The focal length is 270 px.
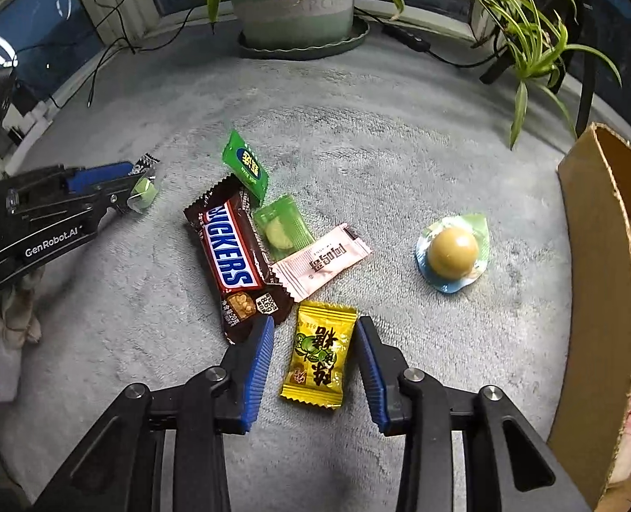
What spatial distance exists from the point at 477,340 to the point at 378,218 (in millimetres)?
86

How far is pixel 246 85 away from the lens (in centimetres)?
20.8

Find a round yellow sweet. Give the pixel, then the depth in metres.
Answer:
(451,248), 0.120 metres

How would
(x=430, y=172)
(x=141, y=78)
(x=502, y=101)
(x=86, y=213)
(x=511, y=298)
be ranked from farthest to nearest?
(x=141, y=78) → (x=502, y=101) → (x=430, y=172) → (x=511, y=298) → (x=86, y=213)

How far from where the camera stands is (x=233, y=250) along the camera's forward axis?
126 millimetres

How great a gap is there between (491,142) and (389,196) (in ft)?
0.358

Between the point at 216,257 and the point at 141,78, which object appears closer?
the point at 216,257

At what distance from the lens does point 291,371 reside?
114 millimetres

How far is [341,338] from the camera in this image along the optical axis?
118mm

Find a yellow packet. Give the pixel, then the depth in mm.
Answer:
(317, 359), 115 mm

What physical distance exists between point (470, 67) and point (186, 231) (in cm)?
30.2

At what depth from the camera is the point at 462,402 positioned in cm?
6.6

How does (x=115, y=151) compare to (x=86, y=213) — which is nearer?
(x=86, y=213)

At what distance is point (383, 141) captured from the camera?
17.0cm

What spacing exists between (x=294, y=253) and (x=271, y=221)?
0.027 meters

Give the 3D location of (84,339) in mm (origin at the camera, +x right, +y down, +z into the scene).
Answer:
(-158, 58, 130)

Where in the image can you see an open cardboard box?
[596,239]

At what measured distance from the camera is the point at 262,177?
0.512 feet

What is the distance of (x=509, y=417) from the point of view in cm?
5.2

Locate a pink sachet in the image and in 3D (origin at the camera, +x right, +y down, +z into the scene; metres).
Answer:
(322, 259), at (0.003, 0.002, 0.132)

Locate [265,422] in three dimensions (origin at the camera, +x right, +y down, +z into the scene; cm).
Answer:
(-2.3, 8.0, 11.1)

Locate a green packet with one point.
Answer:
[244,166]
